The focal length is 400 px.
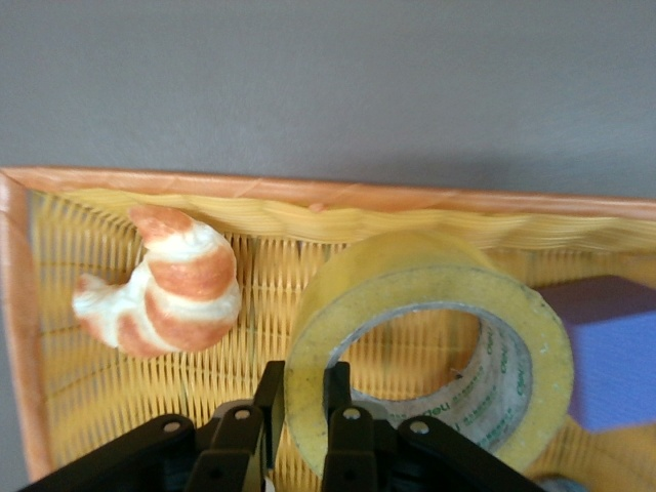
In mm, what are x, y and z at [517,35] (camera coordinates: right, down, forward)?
(110, -127, 233)

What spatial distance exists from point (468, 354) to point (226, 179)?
0.634 ft

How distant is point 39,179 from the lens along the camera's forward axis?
0.647 feet

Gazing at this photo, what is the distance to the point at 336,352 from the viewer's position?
143 millimetres

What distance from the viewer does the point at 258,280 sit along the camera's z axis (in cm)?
26.4

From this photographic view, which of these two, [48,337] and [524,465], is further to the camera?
[48,337]

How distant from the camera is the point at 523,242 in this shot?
0.775 feet

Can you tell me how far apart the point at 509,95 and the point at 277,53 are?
0.470 feet

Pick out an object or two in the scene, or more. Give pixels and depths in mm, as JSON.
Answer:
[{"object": "croissant", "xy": [168, 291], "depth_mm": 212}, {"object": "tape", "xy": [432, 272], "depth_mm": 133}]

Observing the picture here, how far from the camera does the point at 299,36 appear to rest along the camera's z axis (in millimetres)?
236

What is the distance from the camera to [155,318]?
0.714 ft

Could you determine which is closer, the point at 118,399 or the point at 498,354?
the point at 498,354

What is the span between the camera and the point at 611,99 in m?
0.238

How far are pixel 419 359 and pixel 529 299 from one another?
147 mm

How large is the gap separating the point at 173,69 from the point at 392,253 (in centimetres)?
18.9

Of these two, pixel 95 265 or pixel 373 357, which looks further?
pixel 373 357

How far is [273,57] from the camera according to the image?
239 millimetres

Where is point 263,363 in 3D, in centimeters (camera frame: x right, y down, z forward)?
(-4.6, 7.8, 27.3)
